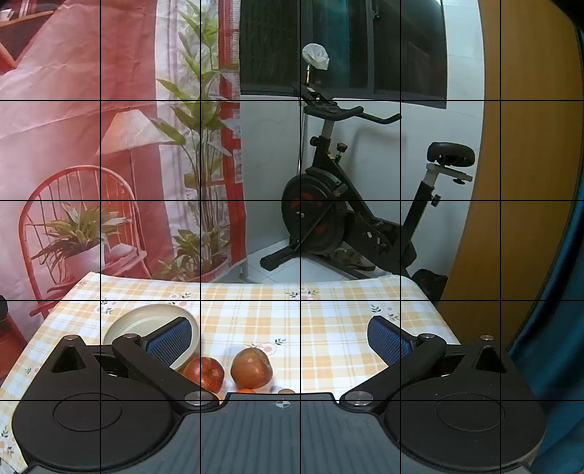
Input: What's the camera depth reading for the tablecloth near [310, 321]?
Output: approximately 53.0 centimeters
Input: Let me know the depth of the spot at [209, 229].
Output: approximately 108.7 centimeters
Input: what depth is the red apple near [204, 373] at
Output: approximately 35.7 centimeters
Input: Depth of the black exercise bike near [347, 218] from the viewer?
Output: approximately 139.8 centimeters
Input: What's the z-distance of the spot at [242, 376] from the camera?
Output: approximately 36.8 centimeters
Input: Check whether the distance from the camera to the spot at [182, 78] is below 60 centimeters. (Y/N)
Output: N
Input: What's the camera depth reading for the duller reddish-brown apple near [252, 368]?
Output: approximately 37.1 centimeters
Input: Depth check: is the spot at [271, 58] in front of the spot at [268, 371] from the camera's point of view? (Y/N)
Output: N
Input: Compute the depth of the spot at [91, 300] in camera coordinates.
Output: approximately 56.2 centimeters
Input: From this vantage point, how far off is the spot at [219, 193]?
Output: approximately 107.1 centimeters
